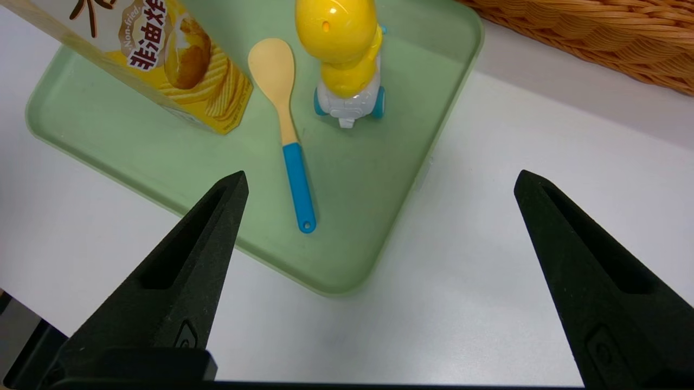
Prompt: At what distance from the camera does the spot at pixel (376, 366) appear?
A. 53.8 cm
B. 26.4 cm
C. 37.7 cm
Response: B.

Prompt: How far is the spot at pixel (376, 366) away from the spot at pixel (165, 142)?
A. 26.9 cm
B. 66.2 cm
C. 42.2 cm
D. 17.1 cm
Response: A.

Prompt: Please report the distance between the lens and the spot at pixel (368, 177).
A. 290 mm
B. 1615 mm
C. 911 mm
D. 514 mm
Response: A.

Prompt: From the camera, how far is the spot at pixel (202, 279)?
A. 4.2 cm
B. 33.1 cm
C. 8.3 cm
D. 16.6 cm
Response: C.

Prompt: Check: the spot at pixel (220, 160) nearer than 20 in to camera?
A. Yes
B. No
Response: A.

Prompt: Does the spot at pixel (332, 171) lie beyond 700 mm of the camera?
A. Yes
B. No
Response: B.

